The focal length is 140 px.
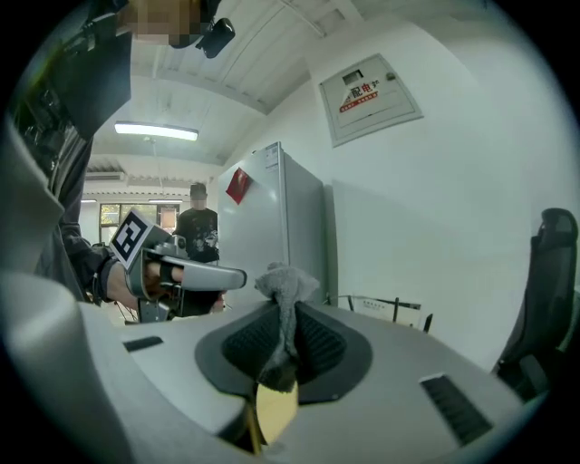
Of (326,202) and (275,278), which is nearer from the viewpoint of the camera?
(275,278)

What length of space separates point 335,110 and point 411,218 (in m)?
0.740

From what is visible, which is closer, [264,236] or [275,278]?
[275,278]

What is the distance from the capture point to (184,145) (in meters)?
2.091

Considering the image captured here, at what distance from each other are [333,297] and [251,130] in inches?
99.75

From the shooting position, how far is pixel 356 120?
22.35 inches

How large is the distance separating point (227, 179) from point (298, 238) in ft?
1.768

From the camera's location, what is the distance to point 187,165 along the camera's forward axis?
2.879 m

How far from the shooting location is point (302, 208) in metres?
0.689

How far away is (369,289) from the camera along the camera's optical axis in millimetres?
579

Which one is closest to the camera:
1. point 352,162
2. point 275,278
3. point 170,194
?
point 275,278

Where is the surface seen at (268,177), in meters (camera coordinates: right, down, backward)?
(-0.089, -0.228, -0.560)

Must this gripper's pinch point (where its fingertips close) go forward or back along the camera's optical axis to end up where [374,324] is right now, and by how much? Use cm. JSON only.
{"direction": "back", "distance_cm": 4.7}

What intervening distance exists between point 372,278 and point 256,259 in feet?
1.815

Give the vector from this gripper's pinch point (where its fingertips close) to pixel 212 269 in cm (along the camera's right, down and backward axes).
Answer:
(-8.2, -0.8, -3.7)

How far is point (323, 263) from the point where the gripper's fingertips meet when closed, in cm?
84.5

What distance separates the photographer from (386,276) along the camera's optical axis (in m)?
0.524

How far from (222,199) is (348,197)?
0.721 m

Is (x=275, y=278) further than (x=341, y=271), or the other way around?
(x=341, y=271)

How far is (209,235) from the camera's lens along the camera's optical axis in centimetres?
146.7

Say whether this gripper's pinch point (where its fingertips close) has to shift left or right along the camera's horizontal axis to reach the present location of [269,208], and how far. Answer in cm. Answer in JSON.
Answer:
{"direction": "left", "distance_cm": 7.5}

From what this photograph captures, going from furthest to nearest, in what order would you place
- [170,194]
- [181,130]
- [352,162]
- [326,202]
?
[170,194] > [181,130] > [326,202] > [352,162]

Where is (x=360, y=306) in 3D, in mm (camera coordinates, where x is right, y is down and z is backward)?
(360, 389, -600)

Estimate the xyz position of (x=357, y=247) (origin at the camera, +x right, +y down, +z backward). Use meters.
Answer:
(0.333, 0.085, -0.627)

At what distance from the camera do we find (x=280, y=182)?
1.752ft

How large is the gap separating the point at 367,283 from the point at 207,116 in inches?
110.50

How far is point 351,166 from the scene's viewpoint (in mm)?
628
